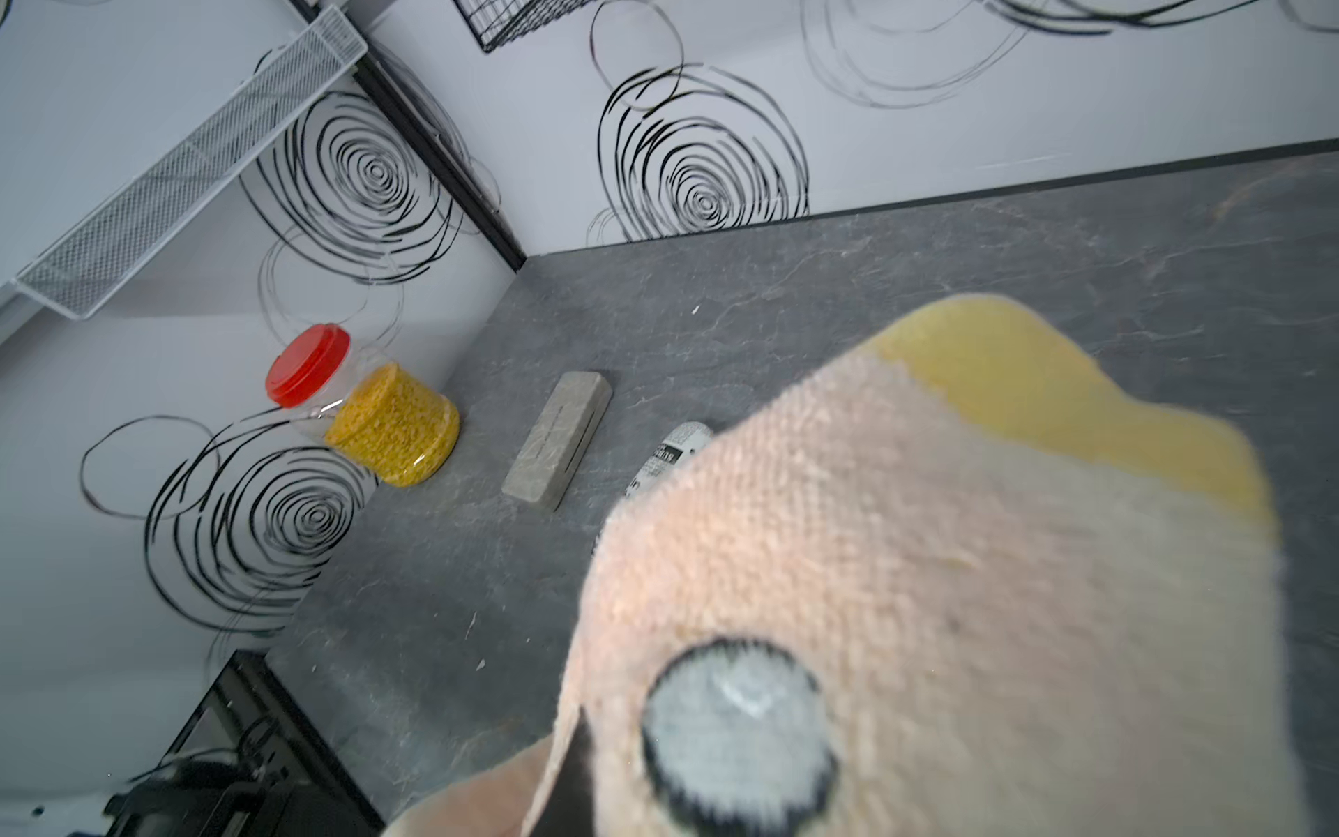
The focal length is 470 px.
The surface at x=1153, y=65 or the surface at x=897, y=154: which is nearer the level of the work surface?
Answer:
surface at x=897, y=154
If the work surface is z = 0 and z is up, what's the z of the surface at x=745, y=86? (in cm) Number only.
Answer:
14.0
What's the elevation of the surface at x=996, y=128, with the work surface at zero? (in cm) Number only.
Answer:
4.2
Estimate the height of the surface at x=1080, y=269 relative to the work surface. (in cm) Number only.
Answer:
0.0
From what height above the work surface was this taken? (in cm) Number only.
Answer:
37.2
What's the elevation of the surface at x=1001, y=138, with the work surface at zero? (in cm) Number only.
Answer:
3.2
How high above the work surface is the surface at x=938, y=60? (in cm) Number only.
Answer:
11.3
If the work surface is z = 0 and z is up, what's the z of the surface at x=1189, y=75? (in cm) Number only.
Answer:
5.3
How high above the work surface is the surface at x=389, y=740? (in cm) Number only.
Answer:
0.0
